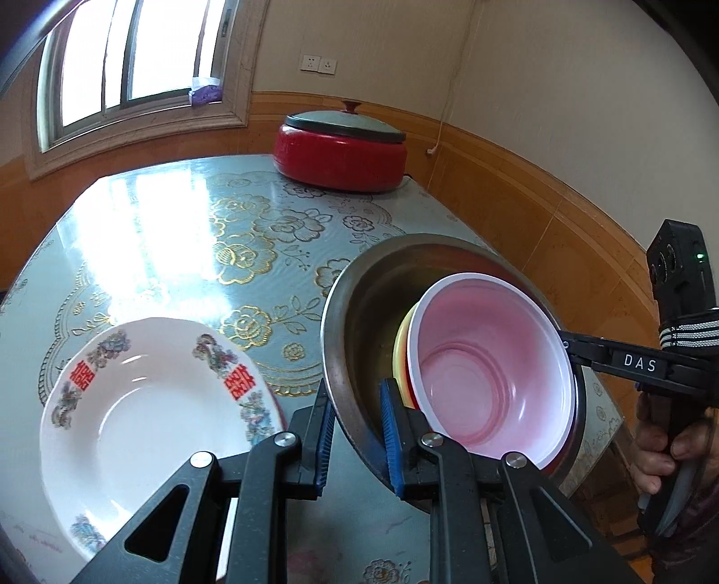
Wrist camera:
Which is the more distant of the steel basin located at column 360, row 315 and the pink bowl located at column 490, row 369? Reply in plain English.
The pink bowl, by depth.

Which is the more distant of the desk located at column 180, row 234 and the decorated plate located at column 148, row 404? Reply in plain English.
The desk, by depth.

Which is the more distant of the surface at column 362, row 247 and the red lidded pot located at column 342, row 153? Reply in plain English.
The red lidded pot located at column 342, row 153, by depth.

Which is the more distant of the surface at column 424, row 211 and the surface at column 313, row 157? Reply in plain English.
The surface at column 424, row 211, by depth.

